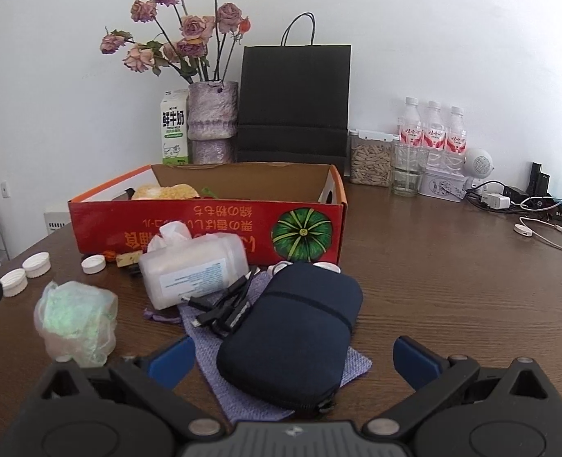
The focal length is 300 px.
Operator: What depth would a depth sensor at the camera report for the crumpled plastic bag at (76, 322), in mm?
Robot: about 152 millimetres
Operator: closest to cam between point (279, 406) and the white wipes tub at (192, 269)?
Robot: point (279, 406)
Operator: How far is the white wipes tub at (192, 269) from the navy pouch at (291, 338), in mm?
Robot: about 102 millimetres
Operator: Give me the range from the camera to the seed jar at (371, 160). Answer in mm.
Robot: about 660 millimetres
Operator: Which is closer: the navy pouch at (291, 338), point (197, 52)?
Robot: the navy pouch at (291, 338)
